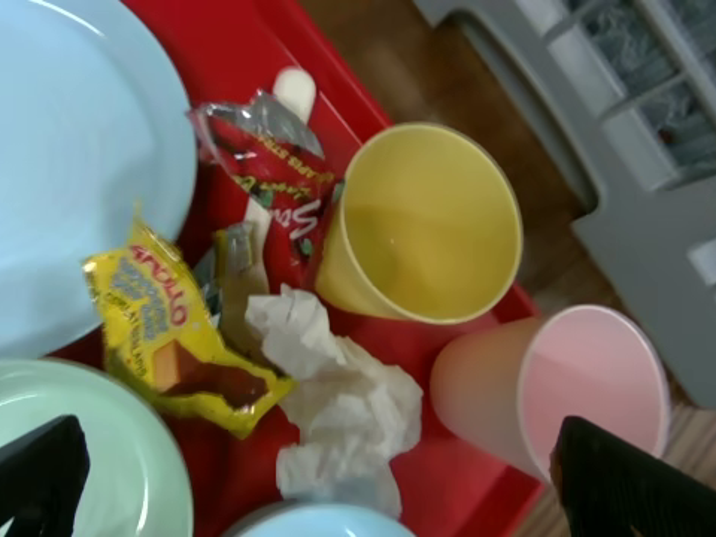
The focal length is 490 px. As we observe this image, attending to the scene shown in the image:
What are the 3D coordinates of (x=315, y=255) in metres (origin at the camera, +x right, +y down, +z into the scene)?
(-0.016, -0.005, 0.173)

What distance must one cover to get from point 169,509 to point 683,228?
286 mm

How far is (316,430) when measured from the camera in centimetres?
18.6

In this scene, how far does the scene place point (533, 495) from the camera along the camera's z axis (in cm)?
25.6

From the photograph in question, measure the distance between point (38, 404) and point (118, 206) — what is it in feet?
0.301

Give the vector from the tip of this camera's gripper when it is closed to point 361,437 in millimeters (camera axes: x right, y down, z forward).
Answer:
(9, 33, 97)

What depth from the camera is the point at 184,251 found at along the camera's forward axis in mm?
227

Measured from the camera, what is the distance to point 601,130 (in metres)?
0.271

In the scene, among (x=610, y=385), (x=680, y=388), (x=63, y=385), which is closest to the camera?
(x=63, y=385)

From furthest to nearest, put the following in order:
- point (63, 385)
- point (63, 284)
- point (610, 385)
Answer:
point (610, 385), point (63, 284), point (63, 385)

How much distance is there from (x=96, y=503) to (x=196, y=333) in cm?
9.7

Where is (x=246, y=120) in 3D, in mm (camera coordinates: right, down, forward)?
(-43, -57, 183)

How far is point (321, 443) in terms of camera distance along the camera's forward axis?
18.7 cm

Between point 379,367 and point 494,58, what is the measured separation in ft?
0.704

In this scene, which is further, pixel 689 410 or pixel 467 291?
pixel 689 410

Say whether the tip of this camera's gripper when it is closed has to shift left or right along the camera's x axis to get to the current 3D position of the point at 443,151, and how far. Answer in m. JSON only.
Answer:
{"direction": "right", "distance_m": 0.042}

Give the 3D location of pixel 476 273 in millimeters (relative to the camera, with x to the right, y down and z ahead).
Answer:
(48, 2, 203)

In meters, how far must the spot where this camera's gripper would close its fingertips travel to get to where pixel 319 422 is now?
0.093

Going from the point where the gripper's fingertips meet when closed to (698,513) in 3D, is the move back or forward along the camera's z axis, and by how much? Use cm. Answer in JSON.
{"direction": "back", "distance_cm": 3.1}

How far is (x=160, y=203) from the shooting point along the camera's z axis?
0.220 metres

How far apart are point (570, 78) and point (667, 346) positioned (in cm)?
18.7

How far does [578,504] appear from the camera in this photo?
0.294 feet

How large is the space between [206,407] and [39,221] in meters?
0.112

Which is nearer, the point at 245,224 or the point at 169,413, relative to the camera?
the point at 169,413

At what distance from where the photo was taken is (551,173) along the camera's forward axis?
32.5cm

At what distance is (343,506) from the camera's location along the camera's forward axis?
0.643ft

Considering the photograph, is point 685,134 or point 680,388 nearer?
point 685,134
